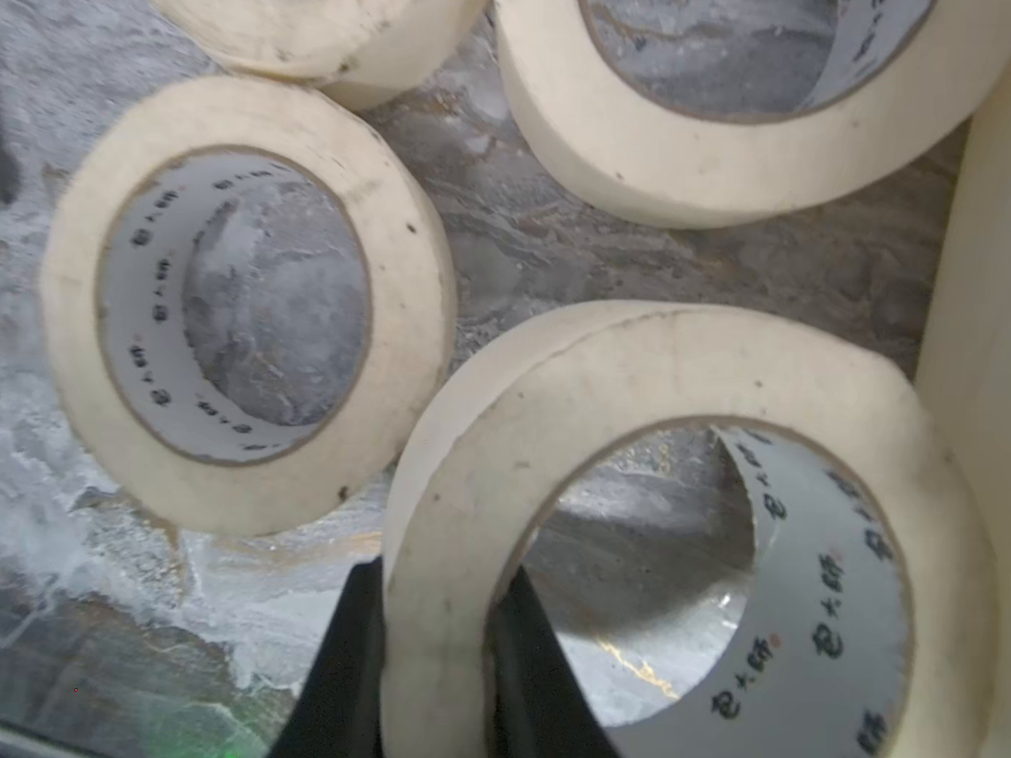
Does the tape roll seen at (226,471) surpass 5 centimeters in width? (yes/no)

yes

